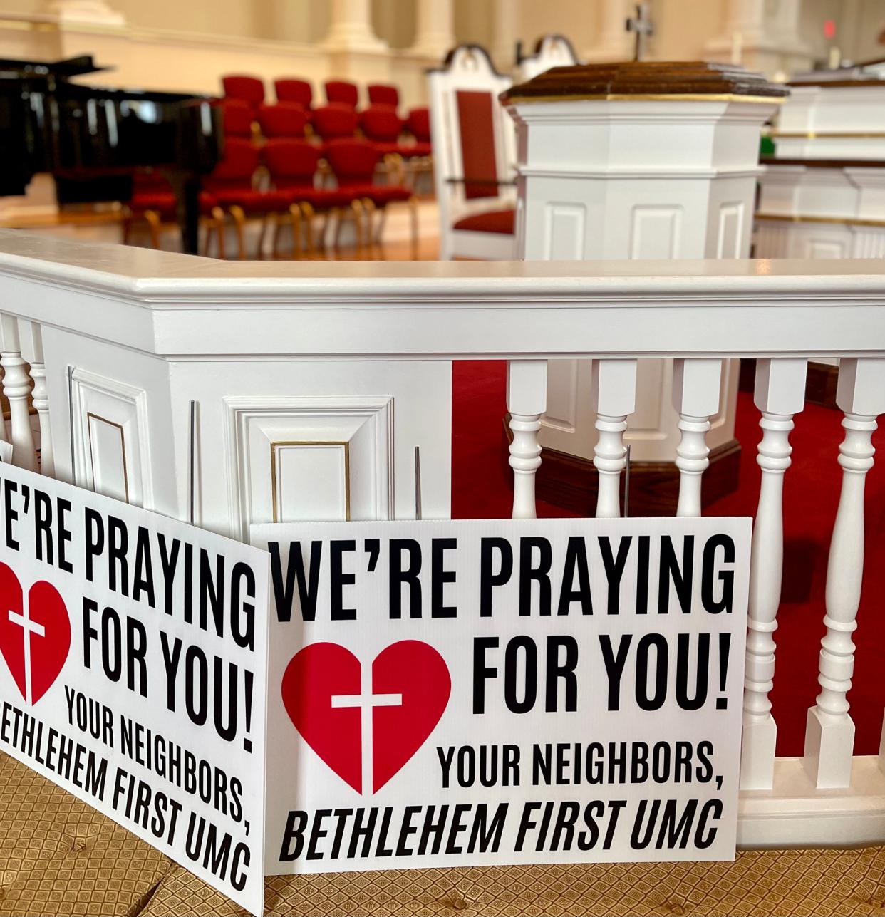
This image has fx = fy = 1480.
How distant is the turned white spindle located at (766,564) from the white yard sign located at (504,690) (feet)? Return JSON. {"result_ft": 1.3}
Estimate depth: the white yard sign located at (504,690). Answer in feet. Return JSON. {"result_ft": 6.6}
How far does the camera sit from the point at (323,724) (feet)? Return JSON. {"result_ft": 6.5}
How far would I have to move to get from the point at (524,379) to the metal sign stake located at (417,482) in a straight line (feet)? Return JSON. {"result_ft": 0.7}
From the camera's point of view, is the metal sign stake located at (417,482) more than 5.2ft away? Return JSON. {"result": true}
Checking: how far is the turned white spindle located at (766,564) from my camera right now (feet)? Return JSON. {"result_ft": 6.7}
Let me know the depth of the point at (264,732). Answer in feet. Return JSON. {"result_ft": 6.3}
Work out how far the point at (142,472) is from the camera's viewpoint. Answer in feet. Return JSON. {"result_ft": 6.7}
